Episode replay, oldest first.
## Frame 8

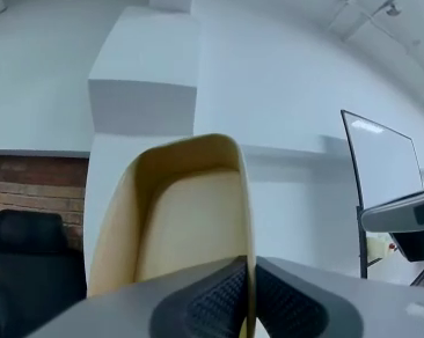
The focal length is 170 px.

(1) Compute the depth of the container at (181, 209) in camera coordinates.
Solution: It's 165 millimeters away.
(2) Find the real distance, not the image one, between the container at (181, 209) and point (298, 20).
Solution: It's about 2008 millimeters.
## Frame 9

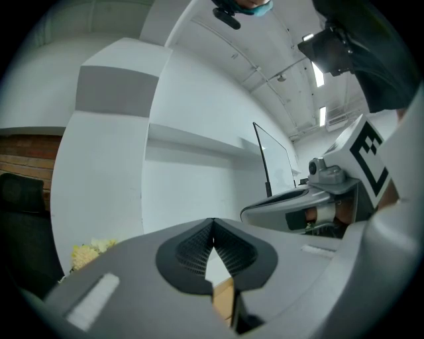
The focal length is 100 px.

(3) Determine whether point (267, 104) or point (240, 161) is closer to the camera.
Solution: Pretty sure it's point (240, 161).
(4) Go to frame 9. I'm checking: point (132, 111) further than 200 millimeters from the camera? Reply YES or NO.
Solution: YES.
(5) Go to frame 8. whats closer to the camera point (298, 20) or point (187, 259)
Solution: Looks like point (187, 259).
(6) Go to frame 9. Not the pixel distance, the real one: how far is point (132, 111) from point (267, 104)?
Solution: Around 2685 millimeters, point to point.
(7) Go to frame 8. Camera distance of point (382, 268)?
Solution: It's roughly 840 millimeters from the lens.
